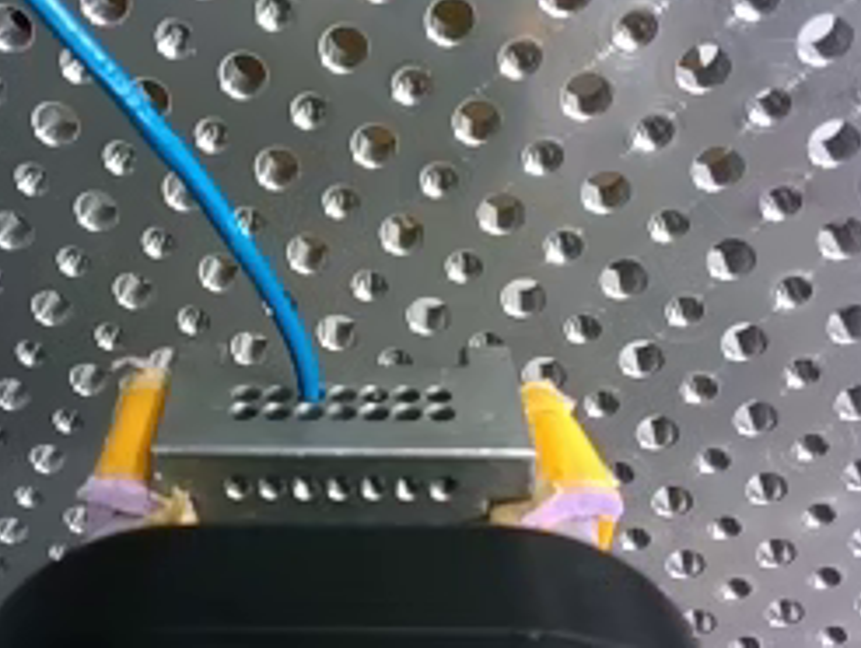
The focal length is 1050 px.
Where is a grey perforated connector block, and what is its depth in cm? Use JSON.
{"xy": [390, 453], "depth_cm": 10.9}
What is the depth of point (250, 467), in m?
0.11
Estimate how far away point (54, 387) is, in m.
0.24
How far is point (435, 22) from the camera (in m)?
0.19
